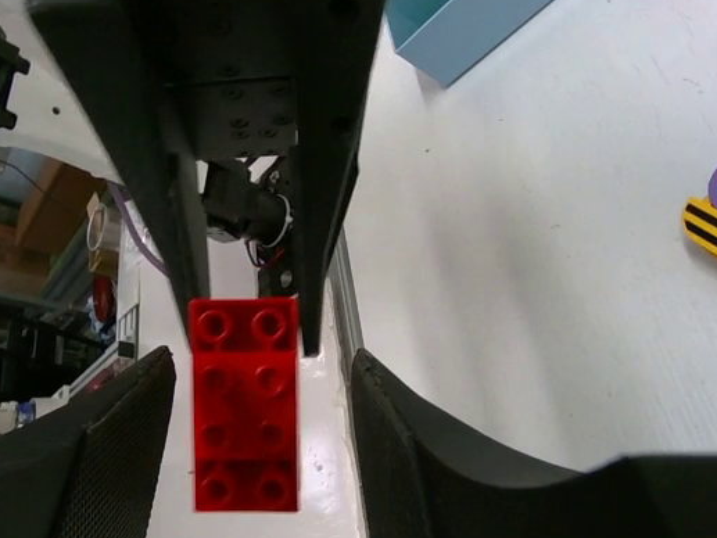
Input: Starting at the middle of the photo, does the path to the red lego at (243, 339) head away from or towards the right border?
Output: away from
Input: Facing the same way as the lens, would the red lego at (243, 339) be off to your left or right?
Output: left
